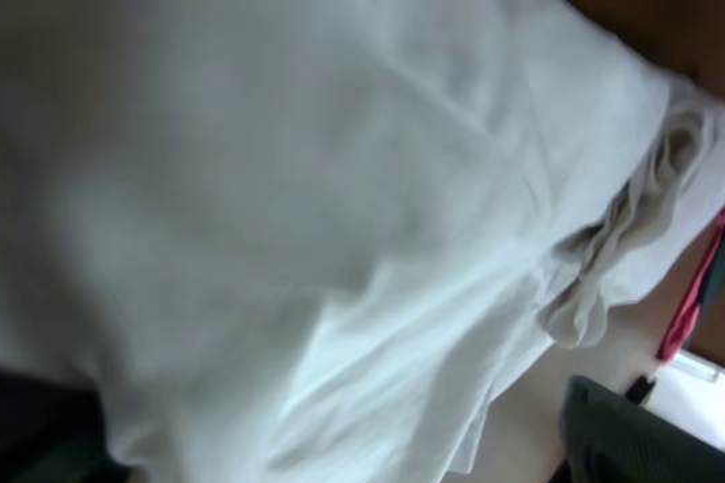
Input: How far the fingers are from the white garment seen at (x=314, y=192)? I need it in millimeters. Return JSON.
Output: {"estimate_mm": 50}
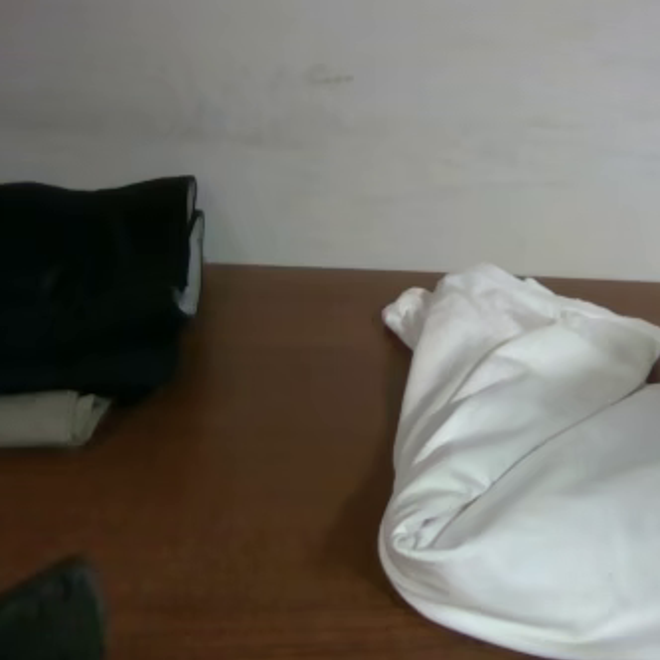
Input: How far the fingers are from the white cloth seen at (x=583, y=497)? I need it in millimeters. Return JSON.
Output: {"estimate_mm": 229}
